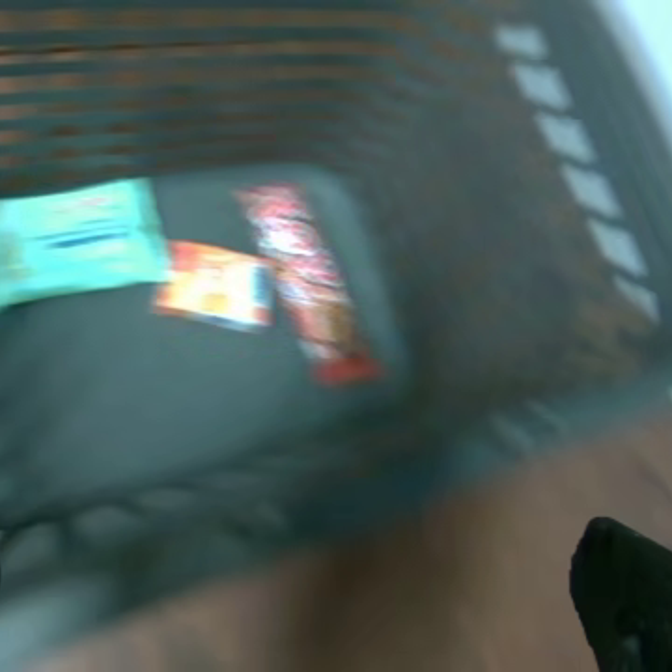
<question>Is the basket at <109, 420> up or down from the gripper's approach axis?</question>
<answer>down</answer>
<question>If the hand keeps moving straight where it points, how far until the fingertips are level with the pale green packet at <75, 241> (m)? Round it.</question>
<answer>about 0.34 meters</answer>
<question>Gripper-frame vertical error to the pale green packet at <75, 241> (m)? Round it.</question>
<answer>down by 0.06 meters</answer>
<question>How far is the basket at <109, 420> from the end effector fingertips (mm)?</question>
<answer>about 341 millimeters</answer>
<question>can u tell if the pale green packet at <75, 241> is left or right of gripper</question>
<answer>left</answer>
